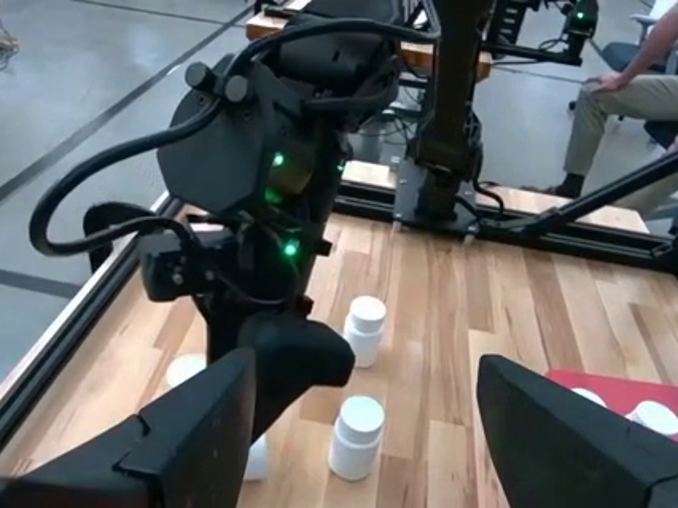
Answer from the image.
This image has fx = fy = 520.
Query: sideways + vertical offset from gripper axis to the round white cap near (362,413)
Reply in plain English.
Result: You'd move 0.6 inches to the right and 7.1 inches down.
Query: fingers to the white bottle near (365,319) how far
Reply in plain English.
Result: Distance from the fingertips to the white bottle near (365,319): 15.7 inches.
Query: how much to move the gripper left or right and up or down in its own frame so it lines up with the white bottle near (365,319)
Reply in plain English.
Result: Aligning the claw with the white bottle near (365,319) in the gripper's own frame takes 1.0 inches to the right and 5.6 inches down.
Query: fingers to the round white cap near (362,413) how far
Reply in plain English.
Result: Distance from the fingertips to the round white cap near (362,413): 12.6 inches.
